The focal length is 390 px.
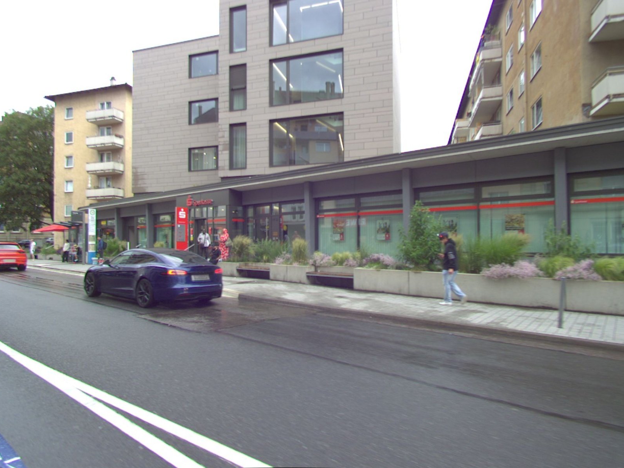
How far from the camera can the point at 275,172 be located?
74.3ft

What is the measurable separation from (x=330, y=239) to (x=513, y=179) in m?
8.24

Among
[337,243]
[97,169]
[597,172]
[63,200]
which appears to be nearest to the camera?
[597,172]

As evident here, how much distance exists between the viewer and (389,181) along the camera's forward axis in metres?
16.6

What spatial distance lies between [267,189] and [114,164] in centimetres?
2655

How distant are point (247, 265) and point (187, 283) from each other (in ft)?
26.6

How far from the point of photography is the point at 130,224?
31201 mm

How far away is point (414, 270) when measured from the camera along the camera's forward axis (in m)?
11.7

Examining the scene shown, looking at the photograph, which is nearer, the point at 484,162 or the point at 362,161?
the point at 484,162

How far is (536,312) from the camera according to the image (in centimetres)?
897

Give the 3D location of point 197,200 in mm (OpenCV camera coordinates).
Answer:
(-6984, -1990, 23229)

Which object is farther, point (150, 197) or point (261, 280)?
point (150, 197)

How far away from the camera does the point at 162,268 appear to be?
8.92m

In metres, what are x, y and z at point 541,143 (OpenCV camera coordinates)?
(7.14, -2.74, 12.58)

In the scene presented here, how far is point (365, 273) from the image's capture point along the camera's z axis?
12.4m

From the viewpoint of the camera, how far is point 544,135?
40.4 feet

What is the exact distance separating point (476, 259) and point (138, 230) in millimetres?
26370

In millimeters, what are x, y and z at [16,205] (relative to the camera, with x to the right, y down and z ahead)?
(-33753, -3172, 42507)

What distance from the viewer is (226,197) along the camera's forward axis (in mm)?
21542

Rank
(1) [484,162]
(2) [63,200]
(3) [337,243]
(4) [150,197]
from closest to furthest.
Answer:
1. (1) [484,162]
2. (3) [337,243]
3. (4) [150,197]
4. (2) [63,200]

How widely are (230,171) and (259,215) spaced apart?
3473mm

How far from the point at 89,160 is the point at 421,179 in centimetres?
3982

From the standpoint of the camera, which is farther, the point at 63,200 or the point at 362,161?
the point at 63,200
